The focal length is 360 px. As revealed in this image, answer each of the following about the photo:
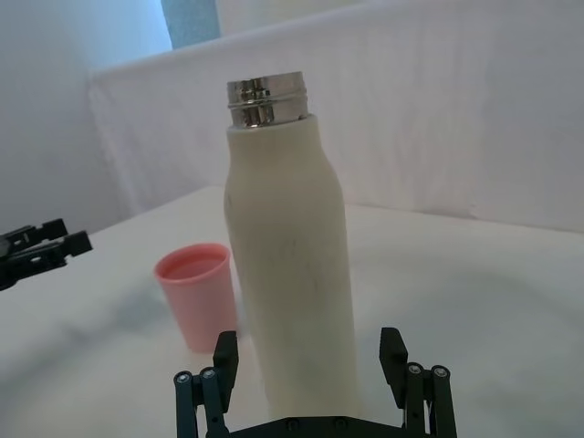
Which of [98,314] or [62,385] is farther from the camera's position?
[98,314]

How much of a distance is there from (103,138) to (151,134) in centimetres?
21.0

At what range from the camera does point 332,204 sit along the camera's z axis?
0.20 meters

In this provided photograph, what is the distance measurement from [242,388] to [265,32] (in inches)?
20.82

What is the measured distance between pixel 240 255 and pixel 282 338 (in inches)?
2.22

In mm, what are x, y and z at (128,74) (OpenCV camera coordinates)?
(-383, -346, 819)

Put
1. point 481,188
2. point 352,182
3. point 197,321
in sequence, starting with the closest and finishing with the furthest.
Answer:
point 197,321 → point 481,188 → point 352,182

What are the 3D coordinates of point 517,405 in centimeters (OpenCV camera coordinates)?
(15.0, 12.2, 24.0)

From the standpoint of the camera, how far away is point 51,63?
0.85 metres

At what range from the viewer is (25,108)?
825 mm

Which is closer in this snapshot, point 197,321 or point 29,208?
point 197,321

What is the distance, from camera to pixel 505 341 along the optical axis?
293 millimetres

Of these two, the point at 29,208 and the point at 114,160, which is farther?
the point at 114,160

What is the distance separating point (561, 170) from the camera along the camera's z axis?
0.41 meters

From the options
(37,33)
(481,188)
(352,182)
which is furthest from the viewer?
(37,33)

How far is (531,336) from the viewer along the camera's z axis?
11.63 inches

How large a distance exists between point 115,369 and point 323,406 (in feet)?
0.68

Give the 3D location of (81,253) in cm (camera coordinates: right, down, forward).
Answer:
(-18.3, 2.4, 30.6)

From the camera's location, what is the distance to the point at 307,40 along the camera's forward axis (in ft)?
1.77

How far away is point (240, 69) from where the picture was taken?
633mm

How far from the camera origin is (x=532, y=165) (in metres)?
0.43

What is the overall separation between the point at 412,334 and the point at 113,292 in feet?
1.21

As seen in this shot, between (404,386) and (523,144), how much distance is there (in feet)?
1.30
